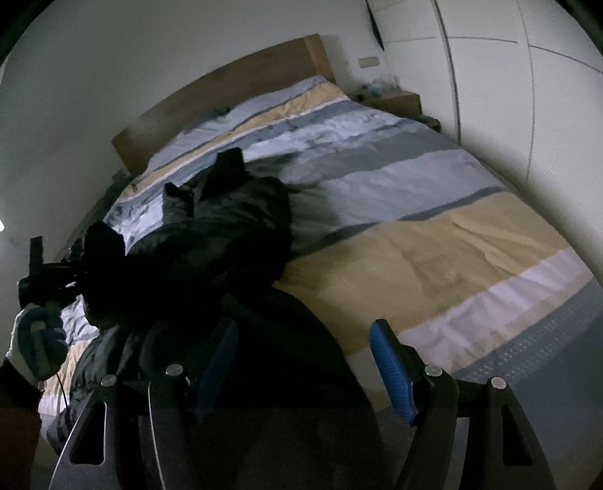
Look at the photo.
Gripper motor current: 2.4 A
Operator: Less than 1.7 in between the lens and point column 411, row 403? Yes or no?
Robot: no
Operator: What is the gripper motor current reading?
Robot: The gripper motor current is 2.4 A.
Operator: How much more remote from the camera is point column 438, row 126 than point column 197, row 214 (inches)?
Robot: around 27 in
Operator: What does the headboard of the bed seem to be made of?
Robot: Brown wood
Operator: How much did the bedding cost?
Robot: Can't tell from the photo
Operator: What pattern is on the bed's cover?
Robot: Wide stripes
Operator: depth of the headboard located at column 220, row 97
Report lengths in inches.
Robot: around 58 in
